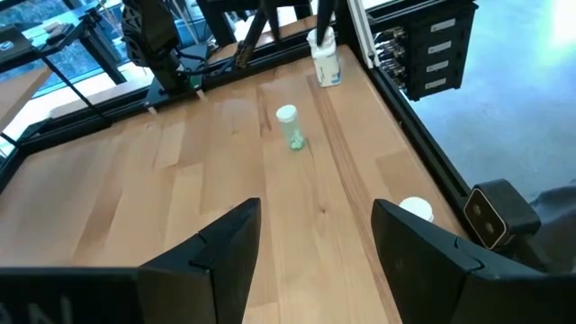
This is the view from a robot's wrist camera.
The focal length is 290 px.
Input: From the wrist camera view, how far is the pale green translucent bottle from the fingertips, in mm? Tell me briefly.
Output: Straight-line range from the fingertips to the pale green translucent bottle: 275 mm.
